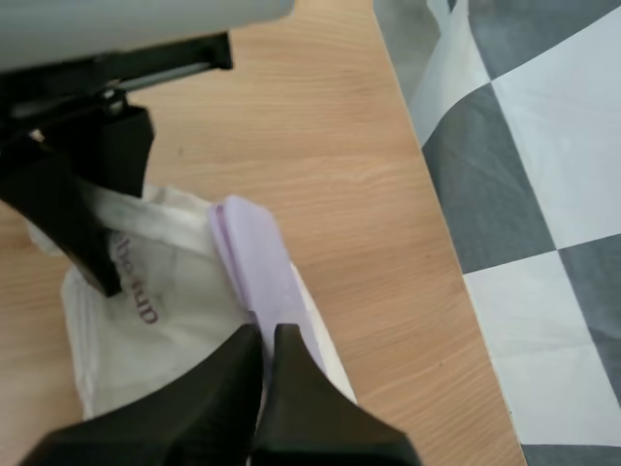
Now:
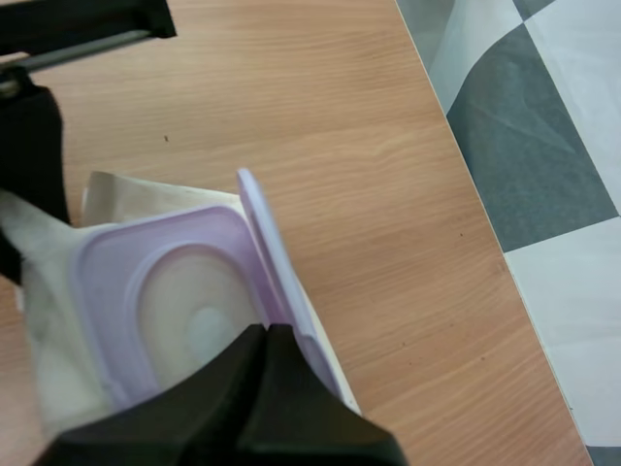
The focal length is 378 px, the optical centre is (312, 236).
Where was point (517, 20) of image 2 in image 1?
[485, 80]
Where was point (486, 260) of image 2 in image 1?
[448, 280]
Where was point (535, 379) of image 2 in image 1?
[483, 384]
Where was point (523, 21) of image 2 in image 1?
[490, 81]
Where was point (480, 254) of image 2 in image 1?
[444, 274]
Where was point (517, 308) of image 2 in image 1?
[472, 323]
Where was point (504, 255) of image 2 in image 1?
[463, 276]
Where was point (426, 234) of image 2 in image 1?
[399, 253]
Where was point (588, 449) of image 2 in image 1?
[522, 446]
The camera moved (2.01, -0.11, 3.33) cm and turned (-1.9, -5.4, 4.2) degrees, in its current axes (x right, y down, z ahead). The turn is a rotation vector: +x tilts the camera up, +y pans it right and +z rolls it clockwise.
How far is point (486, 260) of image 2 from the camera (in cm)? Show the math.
Same point in image 1: (448, 280)
Lens distortion: small
Corrected for the turn = (448, 280) rotated by (1.9, 5.4, -4.2) degrees = (492, 257)
Disparity in x = 492 - 486 = 6 px, too small to triangulate
Depth ~ 29.8 cm
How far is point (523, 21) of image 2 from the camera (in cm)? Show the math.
Same point in image 1: (490, 81)
Lens distortion: small
Corrected for the turn = (490, 81) rotated by (1.9, 5.4, -4.2) degrees = (525, 43)
Disparity in y = 43 - 21 = 22 px
Pixels from centre = 43 - 236 = -193 px
Depth = (focal length * move down - pixels from centre * move ahead) / disparity = (378 * (-0.11) - (-193) * 3.33) / 22 = (-41.58 - (-642.69)) / 22 = 601.11 / 22 = 27.3 cm
